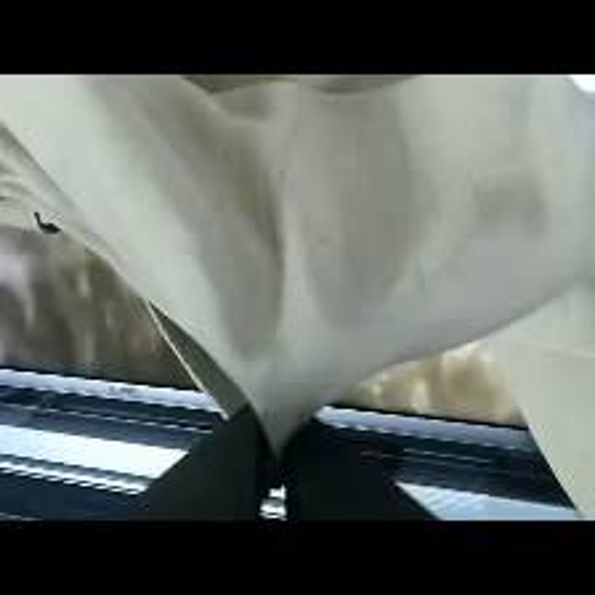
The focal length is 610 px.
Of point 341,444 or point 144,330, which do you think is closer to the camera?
point 341,444

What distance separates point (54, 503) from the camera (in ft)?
1.48

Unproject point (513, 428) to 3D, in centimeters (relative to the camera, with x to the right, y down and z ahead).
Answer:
(13.9, 5.4, 33.1)

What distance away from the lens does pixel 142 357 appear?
38.2 cm

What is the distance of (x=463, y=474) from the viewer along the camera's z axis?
351 millimetres

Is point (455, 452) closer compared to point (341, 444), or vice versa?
point (341, 444)

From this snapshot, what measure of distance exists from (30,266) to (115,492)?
168mm

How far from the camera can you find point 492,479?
0.35m

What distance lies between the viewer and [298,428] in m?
0.14

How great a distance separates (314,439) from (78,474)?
340 mm

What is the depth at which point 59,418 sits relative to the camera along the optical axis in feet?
1.37

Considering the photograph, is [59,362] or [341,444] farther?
[59,362]

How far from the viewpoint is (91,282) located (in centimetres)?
36.9

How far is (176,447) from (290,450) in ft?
0.92

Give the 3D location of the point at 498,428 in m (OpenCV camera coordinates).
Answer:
(0.131, 0.054, 0.334)

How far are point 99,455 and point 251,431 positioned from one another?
312mm

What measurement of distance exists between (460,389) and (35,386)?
27.5cm

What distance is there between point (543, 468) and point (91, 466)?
0.29m

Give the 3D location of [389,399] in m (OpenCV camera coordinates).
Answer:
(0.074, 0.040, 0.346)

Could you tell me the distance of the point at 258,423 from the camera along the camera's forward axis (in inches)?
5.54

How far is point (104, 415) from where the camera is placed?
0.41m
